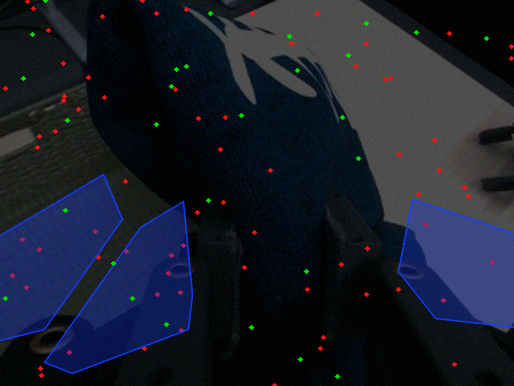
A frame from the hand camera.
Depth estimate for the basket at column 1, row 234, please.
37.8 cm, roughly.

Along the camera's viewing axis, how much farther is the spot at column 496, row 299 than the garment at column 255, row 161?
The spot at column 496, row 299 sits 33.9 cm further back.

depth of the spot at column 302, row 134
The depth is 10.7 cm.

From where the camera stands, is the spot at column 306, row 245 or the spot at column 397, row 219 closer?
The spot at column 306, row 245 sits closer.

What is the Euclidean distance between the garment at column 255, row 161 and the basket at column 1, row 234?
My estimate is 41.3 cm.

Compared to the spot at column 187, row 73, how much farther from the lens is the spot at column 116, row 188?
33.8 cm.

